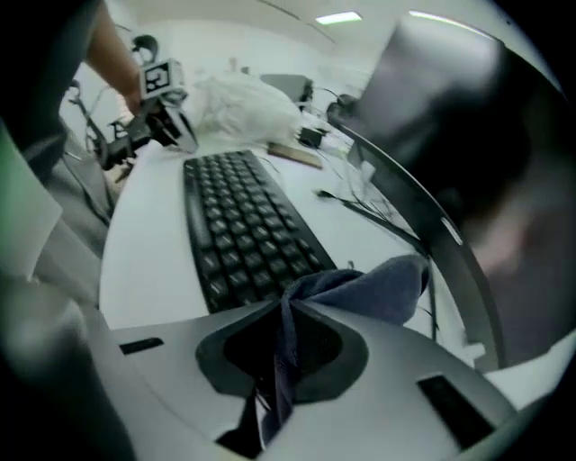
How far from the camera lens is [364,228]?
0.237m

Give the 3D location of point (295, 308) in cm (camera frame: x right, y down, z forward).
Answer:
(0.6, 5.8, 9.4)

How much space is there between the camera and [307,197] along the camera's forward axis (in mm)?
243

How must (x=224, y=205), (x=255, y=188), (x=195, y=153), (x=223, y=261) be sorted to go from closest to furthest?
(x=223, y=261)
(x=224, y=205)
(x=255, y=188)
(x=195, y=153)

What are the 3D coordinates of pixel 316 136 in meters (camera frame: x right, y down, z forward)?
(0.100, -0.325, 0.409)

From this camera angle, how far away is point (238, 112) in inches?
9.50

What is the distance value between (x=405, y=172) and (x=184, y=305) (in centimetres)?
36.1

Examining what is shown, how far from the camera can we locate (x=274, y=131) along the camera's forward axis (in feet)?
1.025

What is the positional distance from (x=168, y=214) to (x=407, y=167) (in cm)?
37.9

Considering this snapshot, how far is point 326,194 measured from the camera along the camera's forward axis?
0.813 ft

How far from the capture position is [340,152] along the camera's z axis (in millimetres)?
450

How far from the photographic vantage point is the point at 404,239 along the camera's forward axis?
0.245 m

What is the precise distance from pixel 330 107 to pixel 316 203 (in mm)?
1767

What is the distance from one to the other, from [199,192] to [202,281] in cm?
11.3

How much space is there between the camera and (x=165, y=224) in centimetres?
13.3

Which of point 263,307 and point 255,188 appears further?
point 255,188

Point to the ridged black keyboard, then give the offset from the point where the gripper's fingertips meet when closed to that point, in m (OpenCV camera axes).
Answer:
[238,221], offset (-0.045, -0.062, 0.035)
